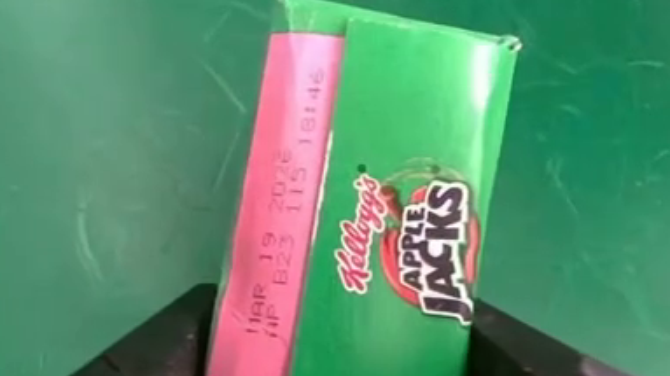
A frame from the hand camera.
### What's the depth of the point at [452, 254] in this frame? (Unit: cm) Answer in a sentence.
Seen from the camera, the point at [452, 254] lies at a depth of 8.3 cm.

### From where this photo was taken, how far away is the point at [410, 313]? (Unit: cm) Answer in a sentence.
The z-distance from the camera to the point at [410, 313] is 8.1 cm.

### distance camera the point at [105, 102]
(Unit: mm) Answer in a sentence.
Seen from the camera, the point at [105, 102] lies at a depth of 201 mm.

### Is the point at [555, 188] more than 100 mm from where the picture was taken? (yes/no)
yes

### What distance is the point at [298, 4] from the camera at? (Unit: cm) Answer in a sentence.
Relative to the camera, the point at [298, 4] sits at a depth of 9.0 cm.

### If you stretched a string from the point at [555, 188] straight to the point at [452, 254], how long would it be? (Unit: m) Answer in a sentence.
The actual distance between the point at [555, 188] and the point at [452, 254] is close to 0.160 m.

